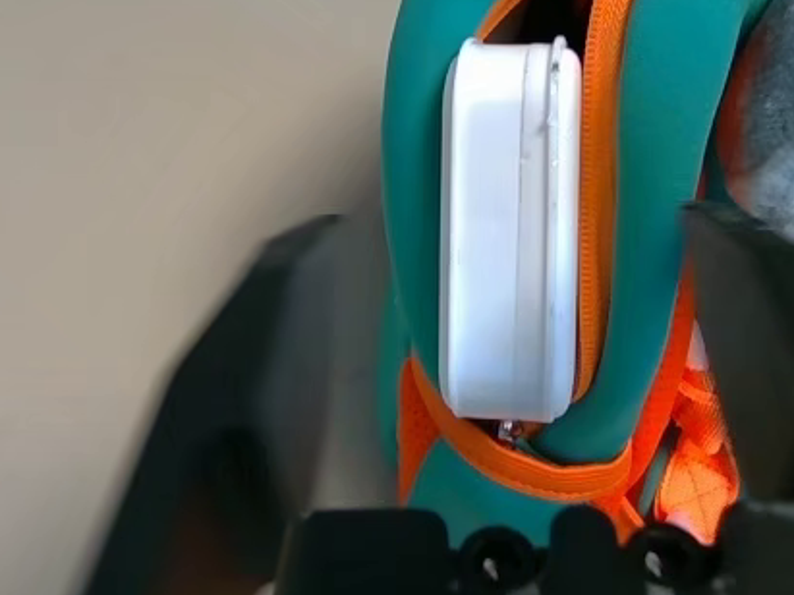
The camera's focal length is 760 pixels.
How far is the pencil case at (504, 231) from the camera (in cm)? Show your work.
True size ≈ 2.9 cm
Endpoints: (442, 231), (579, 233)
Size in the image = √((579 − 442)² + (233 − 231)²) = 137 px
Depth = focal length × true size ÷ size in the image = 760 × 2.9 ÷ 137 = 16.1 cm
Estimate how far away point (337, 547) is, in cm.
6.2
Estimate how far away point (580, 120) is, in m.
0.164
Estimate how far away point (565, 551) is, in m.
0.061
